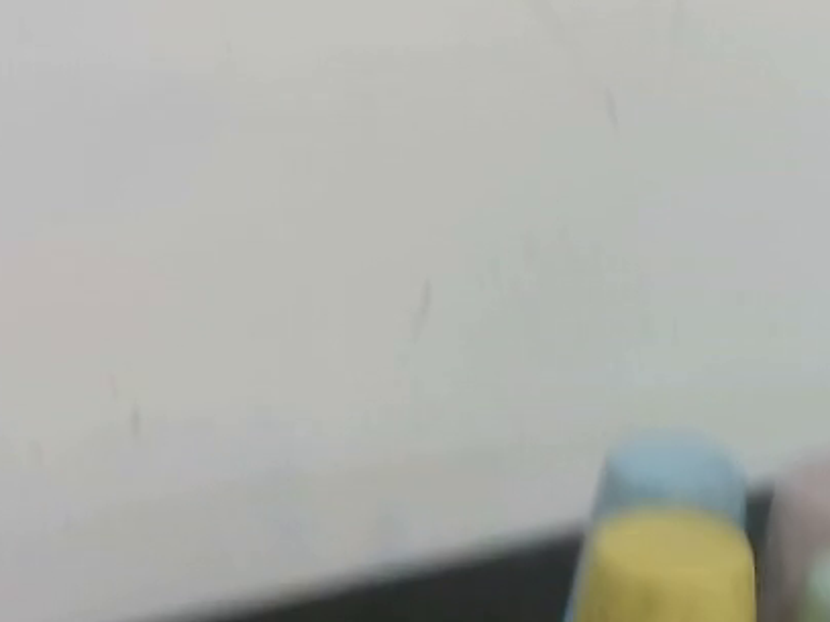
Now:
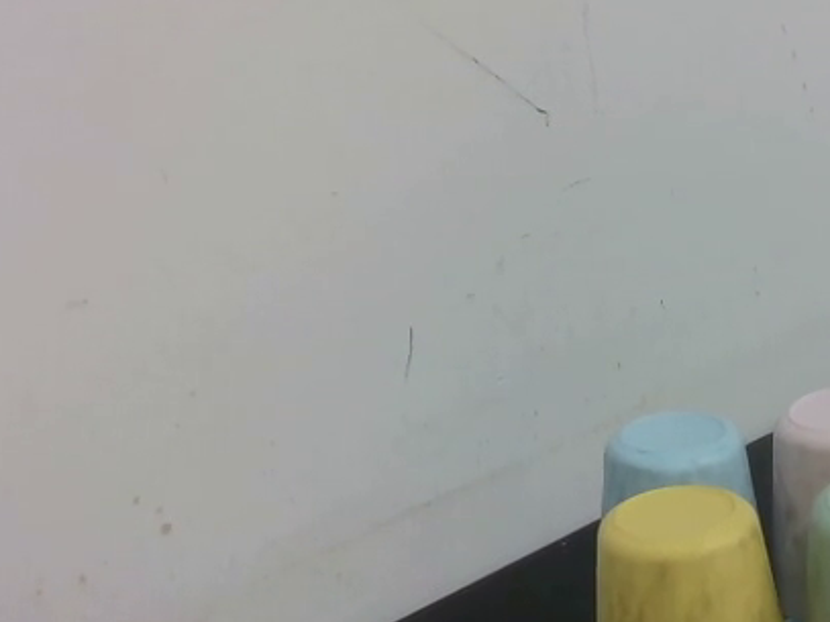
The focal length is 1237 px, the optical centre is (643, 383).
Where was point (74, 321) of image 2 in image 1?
[102, 202]
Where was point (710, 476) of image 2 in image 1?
[712, 509]
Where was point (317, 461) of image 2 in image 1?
[301, 407]
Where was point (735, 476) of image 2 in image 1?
[734, 516]
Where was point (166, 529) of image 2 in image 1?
[134, 435]
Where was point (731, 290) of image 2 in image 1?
[743, 344]
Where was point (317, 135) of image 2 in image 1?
[390, 83]
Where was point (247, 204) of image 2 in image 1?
[304, 133]
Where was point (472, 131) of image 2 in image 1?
[539, 121]
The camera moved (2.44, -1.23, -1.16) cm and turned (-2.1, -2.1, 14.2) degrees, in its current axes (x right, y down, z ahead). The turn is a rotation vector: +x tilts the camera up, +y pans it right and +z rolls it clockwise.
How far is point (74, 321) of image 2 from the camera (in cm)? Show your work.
Match in image 1: (102, 202)
Lens distortion: small
With the camera's turn undone = (102, 202) rotated by (2.1, 2.1, -14.2) degrees = (120, 291)
Shift in x = 120 - 74 = 46 px
Pixels from centre = 120 - 643 = -523 px
Depth = (focal length * move right - pixels from centre * move ahead) / shift = (1237 * 2.44 - (-523) * (-1.16)) / 46 = (3018.28 - 606.68) / 46 = 2411.6 / 46 = 52.4 cm
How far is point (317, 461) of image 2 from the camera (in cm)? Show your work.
Match in image 1: (301, 407)
Lens distortion: small
With the camera's turn undone = (301, 407) rotated by (2.1, 2.1, -14.2) degrees = (360, 439)
Shift in x = 360 - 317 = 43 px
Pixels from centre = 360 - 643 = -283 px
Depth = (focal length * move right - pixels from centre * move ahead) / shift = (1237 * 2.44 - (-283) * (-1.16)) / 43 = (3018.28 - 328.28) / 43 = 2690 / 43 = 62.6 cm
